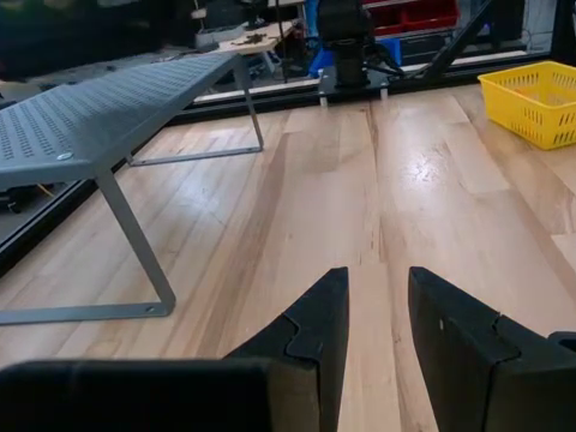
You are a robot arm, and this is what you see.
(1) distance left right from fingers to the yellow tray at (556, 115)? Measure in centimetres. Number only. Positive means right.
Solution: 21.5
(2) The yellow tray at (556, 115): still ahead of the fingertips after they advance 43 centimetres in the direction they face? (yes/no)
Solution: no
